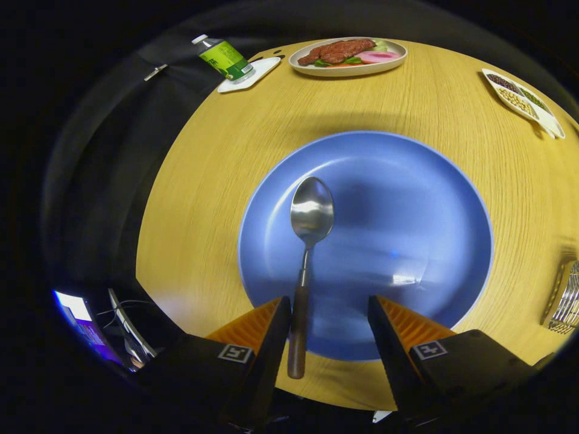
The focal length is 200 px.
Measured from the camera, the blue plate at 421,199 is 13 centimetres away.
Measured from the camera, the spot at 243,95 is 31 centimetres away.
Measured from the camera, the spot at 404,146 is 13 centimetres away.
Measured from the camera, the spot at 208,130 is 32 centimetres away.
